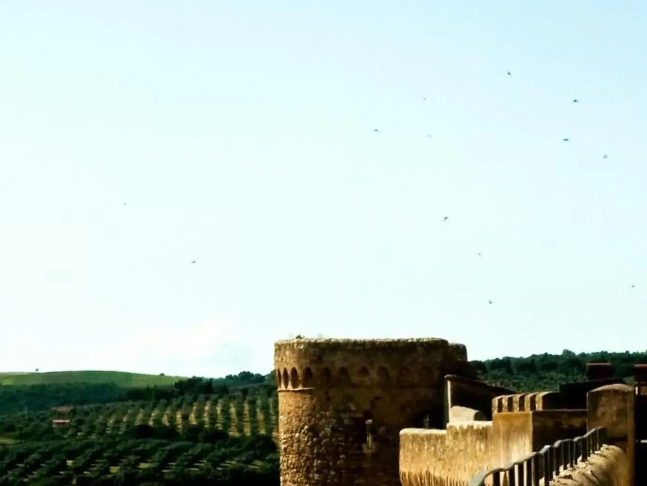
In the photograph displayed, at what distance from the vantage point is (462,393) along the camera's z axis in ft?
82.0

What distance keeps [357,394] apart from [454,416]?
2.29 m

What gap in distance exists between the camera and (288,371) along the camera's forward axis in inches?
1018

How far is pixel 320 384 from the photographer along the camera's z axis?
2535 centimetres

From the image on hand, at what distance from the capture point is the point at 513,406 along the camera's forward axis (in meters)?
23.0

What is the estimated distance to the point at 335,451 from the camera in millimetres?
25266

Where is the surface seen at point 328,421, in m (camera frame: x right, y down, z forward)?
(0.09, 3.02, 25.29)

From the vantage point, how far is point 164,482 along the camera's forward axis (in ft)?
257

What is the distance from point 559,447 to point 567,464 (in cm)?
69

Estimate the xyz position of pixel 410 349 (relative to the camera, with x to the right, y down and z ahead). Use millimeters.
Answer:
(1480, 1813, 25285)

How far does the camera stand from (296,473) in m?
25.5

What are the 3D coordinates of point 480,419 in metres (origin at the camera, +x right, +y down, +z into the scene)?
(2.39, 2.69, 22.58)

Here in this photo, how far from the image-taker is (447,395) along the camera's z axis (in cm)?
2505

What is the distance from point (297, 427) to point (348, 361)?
1.52 m

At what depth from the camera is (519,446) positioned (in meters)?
18.8

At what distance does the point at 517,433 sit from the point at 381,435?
20.7ft
